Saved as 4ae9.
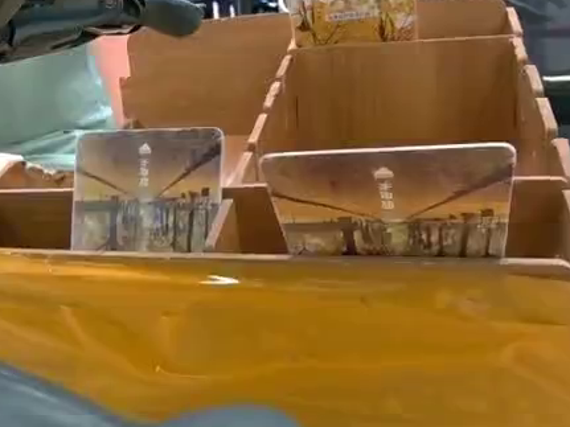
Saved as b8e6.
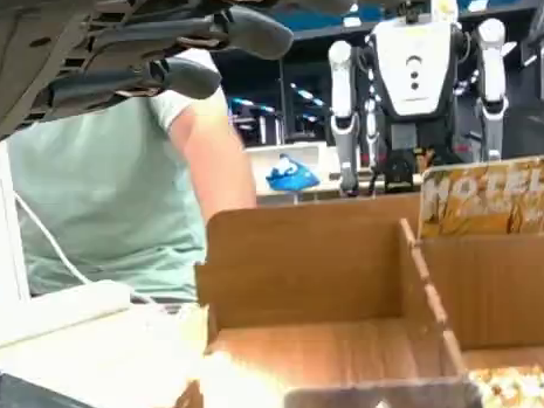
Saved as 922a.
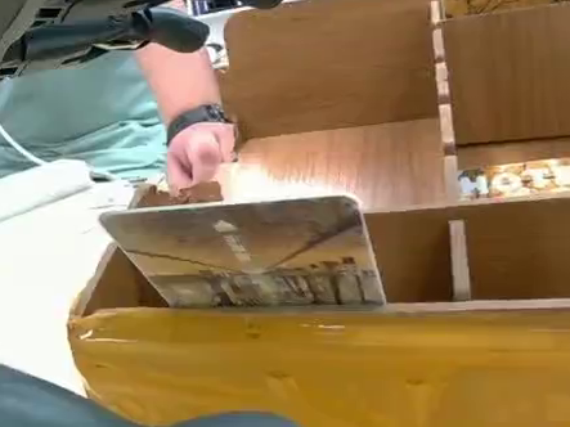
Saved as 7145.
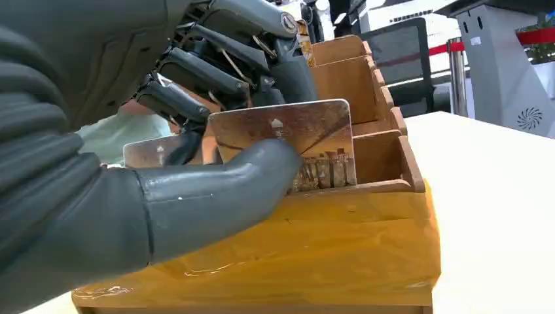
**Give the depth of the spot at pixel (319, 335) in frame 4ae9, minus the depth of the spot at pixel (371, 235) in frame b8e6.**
-10.0 centimetres.

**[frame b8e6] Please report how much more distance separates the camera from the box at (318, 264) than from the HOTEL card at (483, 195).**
5.5 centimetres.

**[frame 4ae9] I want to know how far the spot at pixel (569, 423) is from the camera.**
15.1 centimetres.

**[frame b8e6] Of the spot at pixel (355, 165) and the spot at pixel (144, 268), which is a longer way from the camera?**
The spot at pixel (355, 165).

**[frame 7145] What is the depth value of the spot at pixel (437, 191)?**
25.3 centimetres.

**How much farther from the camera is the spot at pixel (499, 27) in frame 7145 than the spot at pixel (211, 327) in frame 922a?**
92.1 centimetres.

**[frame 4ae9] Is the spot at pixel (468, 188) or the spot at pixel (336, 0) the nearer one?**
The spot at pixel (468, 188).

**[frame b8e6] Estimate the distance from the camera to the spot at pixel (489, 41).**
185.7 centimetres.

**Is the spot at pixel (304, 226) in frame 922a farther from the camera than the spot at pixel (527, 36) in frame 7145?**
Nope.

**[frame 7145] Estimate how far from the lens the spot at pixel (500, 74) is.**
107.6 centimetres.

